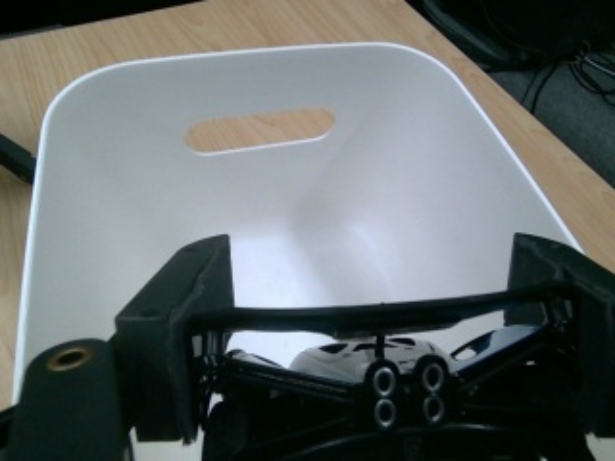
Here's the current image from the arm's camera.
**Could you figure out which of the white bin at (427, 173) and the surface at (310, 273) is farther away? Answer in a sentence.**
The surface at (310, 273) lies farther out.

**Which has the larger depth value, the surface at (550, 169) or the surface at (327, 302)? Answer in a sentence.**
That would be the surface at (550, 169).

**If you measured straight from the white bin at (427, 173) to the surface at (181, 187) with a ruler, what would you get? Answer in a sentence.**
They're about 14.1 centimeters apart.

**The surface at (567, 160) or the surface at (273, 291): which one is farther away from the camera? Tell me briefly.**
the surface at (567, 160)

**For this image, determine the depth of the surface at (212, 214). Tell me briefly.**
About 27.4 centimeters from the camera.

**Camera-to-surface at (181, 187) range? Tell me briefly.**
Around 24.7 centimeters.

